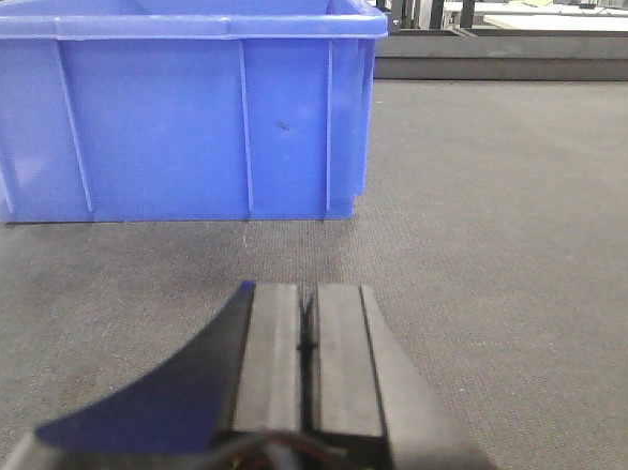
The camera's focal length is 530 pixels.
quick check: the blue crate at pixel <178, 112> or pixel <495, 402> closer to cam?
pixel <495, 402>
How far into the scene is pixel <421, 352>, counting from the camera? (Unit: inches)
12.6 in
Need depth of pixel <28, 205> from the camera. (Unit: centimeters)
44.4 cm
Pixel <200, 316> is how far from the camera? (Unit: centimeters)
34.6 cm
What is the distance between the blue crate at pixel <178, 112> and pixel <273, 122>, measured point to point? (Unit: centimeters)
7.5 cm
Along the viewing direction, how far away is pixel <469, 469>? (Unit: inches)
2.6 in
